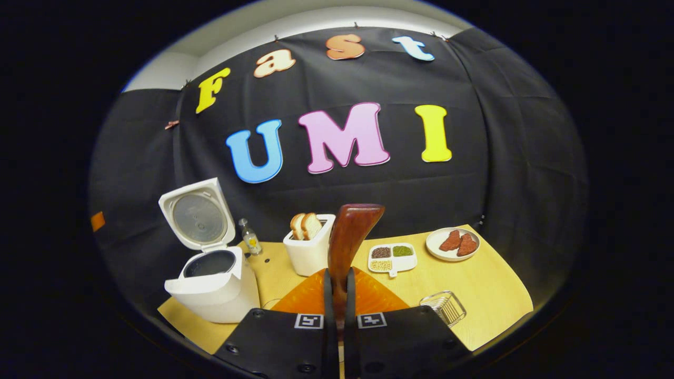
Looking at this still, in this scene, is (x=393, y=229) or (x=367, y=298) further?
(x=393, y=229)

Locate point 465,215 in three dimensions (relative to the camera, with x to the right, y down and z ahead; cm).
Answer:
(69.1, 13.5, 71.9)

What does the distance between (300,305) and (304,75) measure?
35.70 inches

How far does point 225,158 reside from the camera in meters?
0.73

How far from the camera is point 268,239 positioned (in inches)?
34.03

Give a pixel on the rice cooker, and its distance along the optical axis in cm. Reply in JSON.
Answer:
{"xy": [213, 287], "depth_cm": 20.8}

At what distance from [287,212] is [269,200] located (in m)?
0.12

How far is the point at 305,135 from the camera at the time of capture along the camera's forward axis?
70.0 cm

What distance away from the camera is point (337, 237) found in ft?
0.35

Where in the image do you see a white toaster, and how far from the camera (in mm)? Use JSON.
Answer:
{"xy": [309, 250], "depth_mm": 443}

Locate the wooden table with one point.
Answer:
(489, 300)

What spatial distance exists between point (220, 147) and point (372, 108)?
0.78m

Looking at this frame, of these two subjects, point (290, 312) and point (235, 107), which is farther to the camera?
point (235, 107)

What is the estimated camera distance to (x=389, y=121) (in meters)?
0.65

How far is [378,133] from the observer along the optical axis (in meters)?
0.67

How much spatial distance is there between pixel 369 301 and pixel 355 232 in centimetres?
5.3

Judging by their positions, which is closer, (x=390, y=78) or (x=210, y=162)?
(x=390, y=78)

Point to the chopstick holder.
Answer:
(444, 308)

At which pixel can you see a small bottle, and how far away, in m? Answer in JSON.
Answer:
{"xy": [249, 237], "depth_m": 0.625}

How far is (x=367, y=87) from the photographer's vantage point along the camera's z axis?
0.61 m

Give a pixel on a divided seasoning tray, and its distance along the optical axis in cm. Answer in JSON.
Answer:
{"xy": [392, 258], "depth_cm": 50.0}

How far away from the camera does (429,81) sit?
552mm

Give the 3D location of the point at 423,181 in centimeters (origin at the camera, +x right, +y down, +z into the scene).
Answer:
(39.1, -6.1, 70.0)
